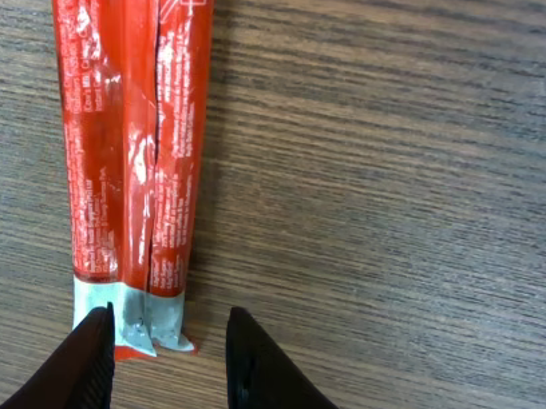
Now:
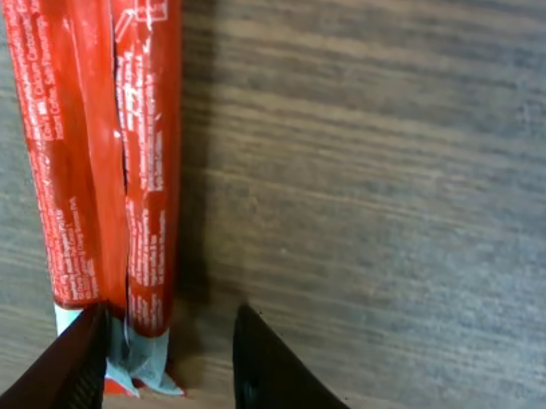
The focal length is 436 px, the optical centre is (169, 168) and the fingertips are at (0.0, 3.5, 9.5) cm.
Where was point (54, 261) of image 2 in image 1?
[77, 231]
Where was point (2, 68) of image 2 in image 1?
[35, 71]
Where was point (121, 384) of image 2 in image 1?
[138, 349]
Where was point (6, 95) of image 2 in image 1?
[38, 94]
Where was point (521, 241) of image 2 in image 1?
[490, 219]
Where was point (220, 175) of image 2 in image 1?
[227, 164]
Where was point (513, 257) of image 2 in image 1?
[483, 234]
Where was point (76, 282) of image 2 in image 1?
[96, 254]
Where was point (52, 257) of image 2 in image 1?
[76, 227]
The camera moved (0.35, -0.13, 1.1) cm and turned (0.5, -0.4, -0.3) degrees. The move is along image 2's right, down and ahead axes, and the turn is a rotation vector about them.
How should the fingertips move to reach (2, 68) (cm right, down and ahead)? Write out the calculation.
In image 1: (35, 71)
Lens distortion: small
Without the rotation = (35, 71) rotated by (-0.5, 0.4, 0.3) degrees = (39, 74)
Shift in x = 39 − 2 = 37 px
Pixels from centre = 39 − 169 = -130 px
Depth = (focal length × move right − pixels from centre × move ahead) ÷ shift = (436 × 0.35 − (-130) × 1.1) ÷ 37 = (152.6 − (-143)) ÷ 37 = 295.6 ÷ 37 = 8.0 cm
Right of the camera = (x − centre x) × depth ÷ focal length = (2 − 169) × 8.0 ÷ 436 = -3.1 cm
Down from the camera = (y − centre y) × depth ÷ focal length = (68 − 168) × 8.0 ÷ 436 = -1.8 cm
From the fingertips = (right, down, depth) − fingertips = (-3.1, -1.8, 8.0) − (0.0, 3.5, 9.5) = (-3.1, -5.3, -1.5) cm
Between the fingers? no
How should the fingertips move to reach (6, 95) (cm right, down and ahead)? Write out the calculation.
In image 1: (38, 94)
Lens distortion: small
Without the rotation = (38, 94) rotated by (-0.5, 0.4, 0.3) degrees = (42, 97)
Shift in x = 42 − 6 = 36 px
Pixels from centre = 42 − 169 = -127 px
Depth = (focal length × move right − pixels from centre × move ahead) ÷ shift = (436 × 0.35 − (-127) × 1.1) ÷ 36 = (152.6 − (-139.7)) ÷ 36 = 292.3 ÷ 36 = 8.1 cm
Right of the camera = (x − centre x) × depth ÷ focal length = (6 − 169) × 8.1 ÷ 436 = -3.0 cm
Down from the camera = (y − centre y) × depth ÷ focal length = (95 − 168) × 8.1 ÷ 436 = -1.4 cm
From the fingertips = (right, down, depth) − fingertips = (-3.0, -1.4, 8.1) − (0.0, 3.5, 9.5) = (-3.0, -4.9, -1.4) cm
Between the fingers? no
